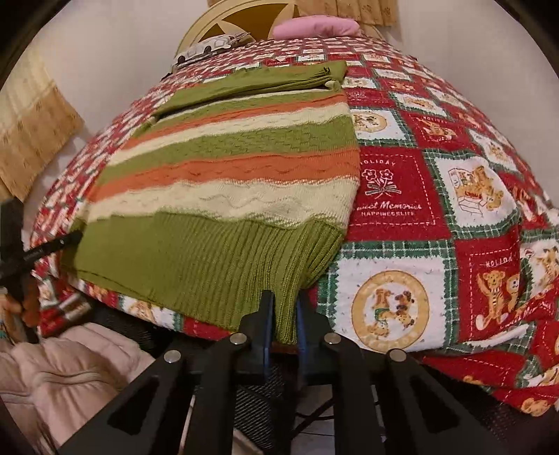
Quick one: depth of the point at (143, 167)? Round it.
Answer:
24 centimeters.
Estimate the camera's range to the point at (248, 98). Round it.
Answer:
28 centimeters.
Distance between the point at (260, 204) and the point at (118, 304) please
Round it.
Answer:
16 centimeters.
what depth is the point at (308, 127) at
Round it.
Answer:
20 centimeters.
